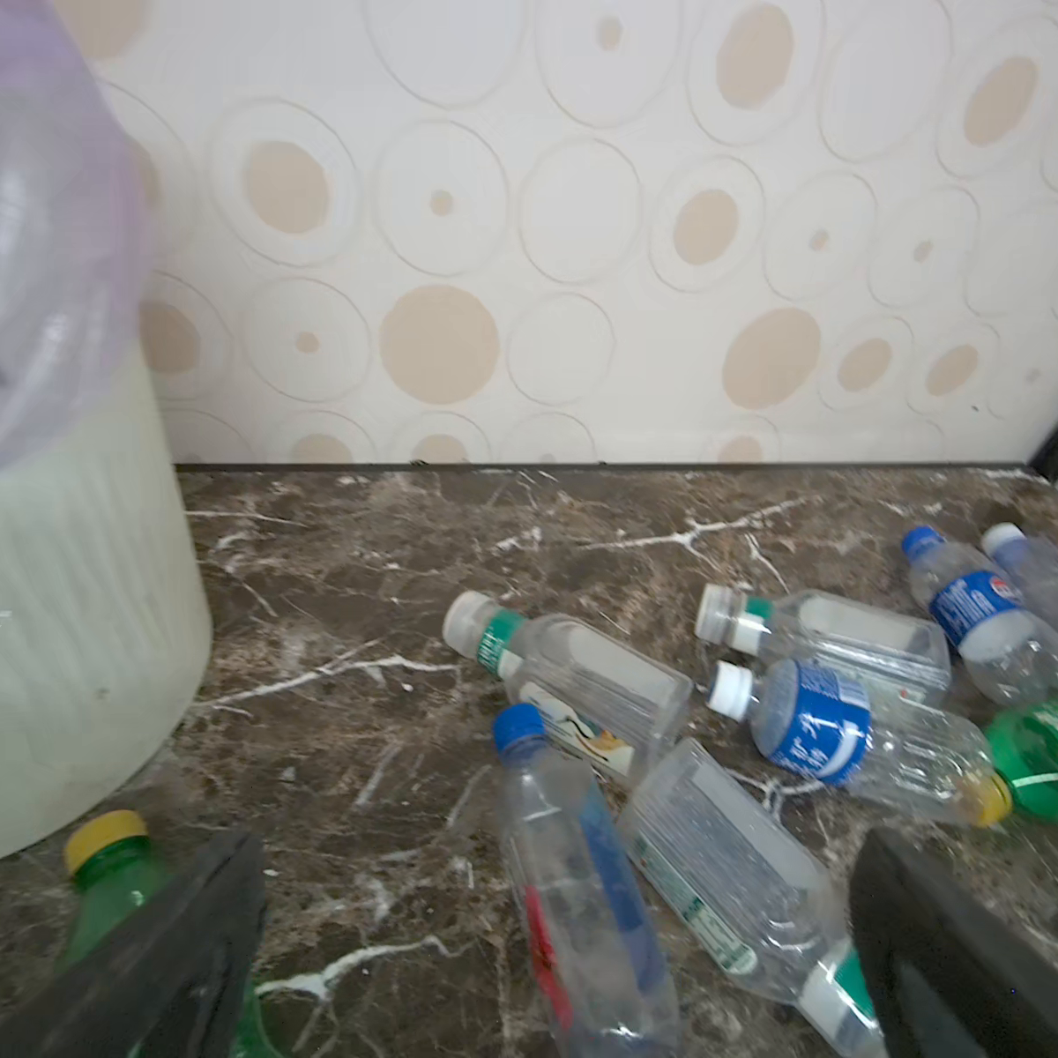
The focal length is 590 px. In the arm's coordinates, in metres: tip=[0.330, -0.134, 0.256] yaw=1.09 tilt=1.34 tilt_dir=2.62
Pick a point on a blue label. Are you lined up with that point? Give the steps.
Blue label: at (823, 747)
Where the gripper would land, going straight down: below the image
Offset right in the image: about 0.195 m
Offset up in the image: about 0.150 m
Image right, in the arm's axes = (cos(yaw), sin(yaw)) = (cos(1.09), sin(1.09)) = (0.462, 0.887)
Image up, in the arm's axes = (-sin(yaw), cos(yaw)) = (-0.887, 0.462)
Move = offset right * image right + offset up * image up = 0.195 * (0.462, 0.887) + 0.150 * (-0.887, 0.462) = (-0.043, 0.242) m
Goal = tip + move = (0.330, -0.134) + (-0.043, 0.242) = (0.287, 0.108) m
Distance to move = sqrt((-0.043)^2 + 0.242^2) = 0.246 m
Lined up (within 0.02 m)? 0.246 >= 0.02, so no
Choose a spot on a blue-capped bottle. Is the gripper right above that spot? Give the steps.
Blue-capped bottle: at (599, 967)
Where the gripper would land, going straight down: below the image
Offset right in the image: about 0.052 m
Offset up in the image: about 0.042 m
Image right, in the arm's axes = (cos(yaw), sin(yaw)) = (cos(1.09), sin(1.09)) = (0.462, 0.887)
Image up, in the arm's axes = (-sin(yaw), cos(yaw)) = (-0.887, 0.462)
Move = offset right * image right + offset up * image up = 0.052 * (0.462, 0.887) + 0.042 * (-0.887, 0.462) = (-0.013, 0.066) m
Goal = tip + move = (0.330, -0.134) + (-0.013, 0.066) = (0.317, -0.068) m
Distance to move = sqrt((-0.013)^2 + 0.066^2) = 0.067 m
Lined up (within 0.02 m)? 0.067 >= 0.02, so no
